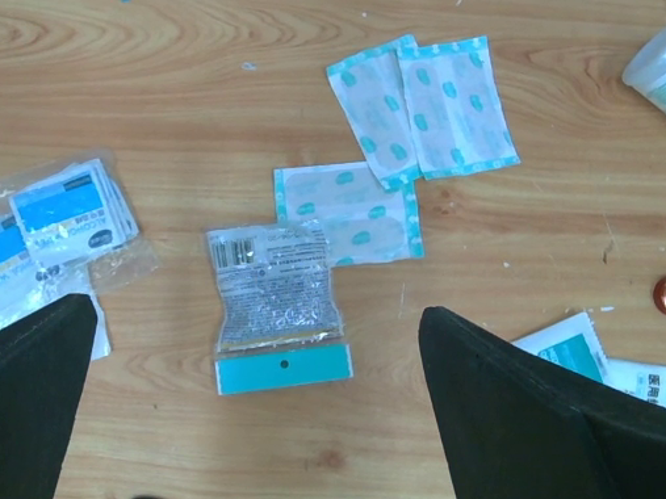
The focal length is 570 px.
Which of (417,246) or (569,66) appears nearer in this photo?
(417,246)

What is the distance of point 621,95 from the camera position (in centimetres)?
39.6

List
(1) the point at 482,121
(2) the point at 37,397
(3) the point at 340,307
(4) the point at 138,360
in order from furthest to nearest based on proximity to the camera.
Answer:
1. (1) the point at 482,121
2. (3) the point at 340,307
3. (4) the point at 138,360
4. (2) the point at 37,397

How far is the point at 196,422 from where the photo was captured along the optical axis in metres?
0.330

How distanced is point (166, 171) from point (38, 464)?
0.829 ft

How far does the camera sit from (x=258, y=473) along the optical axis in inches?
13.16

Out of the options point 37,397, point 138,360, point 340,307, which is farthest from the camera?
point 340,307

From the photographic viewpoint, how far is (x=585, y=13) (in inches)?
15.61

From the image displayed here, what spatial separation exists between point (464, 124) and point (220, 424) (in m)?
0.240

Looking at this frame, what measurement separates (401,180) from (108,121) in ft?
0.607

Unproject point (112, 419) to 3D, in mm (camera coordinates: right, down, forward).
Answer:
(-130, 100, 321)

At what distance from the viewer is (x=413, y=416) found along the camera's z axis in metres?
0.354

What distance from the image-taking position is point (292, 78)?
1.170 ft

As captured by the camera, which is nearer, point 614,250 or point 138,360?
point 138,360

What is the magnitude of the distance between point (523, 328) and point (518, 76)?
162 mm

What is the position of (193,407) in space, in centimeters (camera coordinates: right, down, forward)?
(-8.3, 9.4, 33.0)

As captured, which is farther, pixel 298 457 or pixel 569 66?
pixel 569 66

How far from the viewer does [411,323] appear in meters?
0.358

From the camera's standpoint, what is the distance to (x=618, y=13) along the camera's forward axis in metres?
0.401

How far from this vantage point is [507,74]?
1.257 feet

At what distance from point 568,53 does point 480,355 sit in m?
0.342

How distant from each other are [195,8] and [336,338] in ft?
0.737

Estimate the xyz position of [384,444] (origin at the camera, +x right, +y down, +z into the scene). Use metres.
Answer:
(0.029, 0.117, 0.349)
